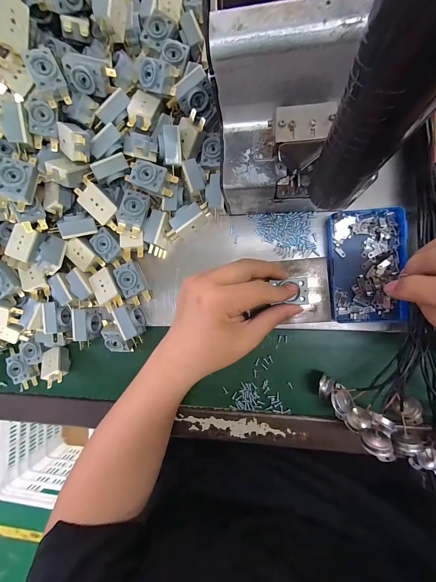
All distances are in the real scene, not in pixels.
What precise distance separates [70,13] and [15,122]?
0.410 ft

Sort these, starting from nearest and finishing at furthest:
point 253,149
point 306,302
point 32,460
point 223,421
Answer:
point 253,149
point 306,302
point 223,421
point 32,460

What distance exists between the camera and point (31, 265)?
293 millimetres

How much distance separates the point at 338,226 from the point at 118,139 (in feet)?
0.826

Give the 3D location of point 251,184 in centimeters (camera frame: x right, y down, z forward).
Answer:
(2.8, -8.9, 21.5)

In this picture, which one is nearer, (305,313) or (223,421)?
(305,313)

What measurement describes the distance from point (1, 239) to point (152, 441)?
283 mm

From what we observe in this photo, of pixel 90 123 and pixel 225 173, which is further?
pixel 90 123

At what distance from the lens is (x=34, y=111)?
25.7 cm

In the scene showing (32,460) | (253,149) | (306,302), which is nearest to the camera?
(253,149)

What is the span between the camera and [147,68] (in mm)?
256

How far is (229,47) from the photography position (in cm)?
15.5

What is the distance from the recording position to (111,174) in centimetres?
27.9

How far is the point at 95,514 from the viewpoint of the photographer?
246mm

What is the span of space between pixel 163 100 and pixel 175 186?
0.092 m

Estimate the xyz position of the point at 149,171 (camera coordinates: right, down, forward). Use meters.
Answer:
(-0.071, -0.123, 0.264)

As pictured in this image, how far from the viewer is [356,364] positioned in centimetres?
29.3

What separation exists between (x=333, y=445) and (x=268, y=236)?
245mm

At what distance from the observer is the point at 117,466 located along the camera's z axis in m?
0.258

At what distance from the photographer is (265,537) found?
0.235 meters

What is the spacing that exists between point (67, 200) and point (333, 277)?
0.993ft

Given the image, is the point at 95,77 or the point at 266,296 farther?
the point at 95,77

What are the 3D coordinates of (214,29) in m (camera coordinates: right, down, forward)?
(-0.002, -0.156, 0.153)
